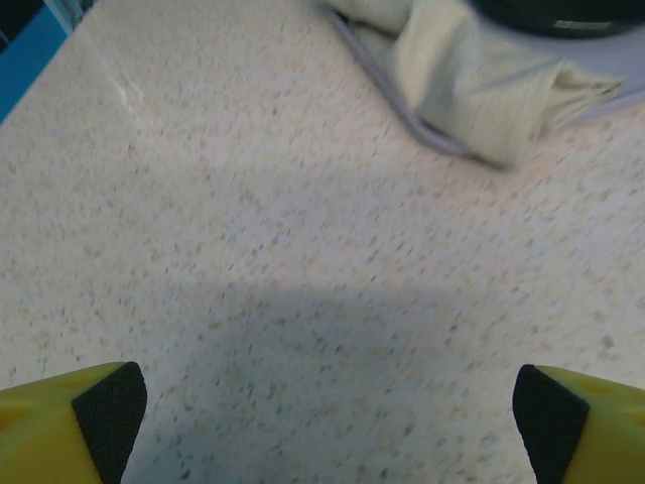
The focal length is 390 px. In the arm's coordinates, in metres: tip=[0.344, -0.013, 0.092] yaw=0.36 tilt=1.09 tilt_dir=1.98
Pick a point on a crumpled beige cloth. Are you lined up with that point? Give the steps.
Crumpled beige cloth: pixel (474, 92)
Where the gripper would land if lowered vertically: (344, 439)
Error right in the picture: about 0.074 m
Error up in the picture: about 0.159 m
Picture right, in the arm's axes = (cos(yaw), sin(yaw)) = (cos(0.36), sin(0.36)) = (0.936, 0.352)
Picture up, in the arm's axes = (-sin(yaw), cos(yaw)) = (-0.352, 0.936)
Move = error right * picture right + error up * picture up = 0.074 * (0.936, 0.352) + 0.159 * (-0.352, 0.936) = (0.013, 0.175) m
New position = tip + move = (0.344, -0.013) + (0.013, 0.175) = (0.357, 0.162) m
Distance to move = sqrt(0.013^2 + 0.175^2) = 0.175 m
Lined up (within 0.02 m)? 0.175 >= 0.02, so no
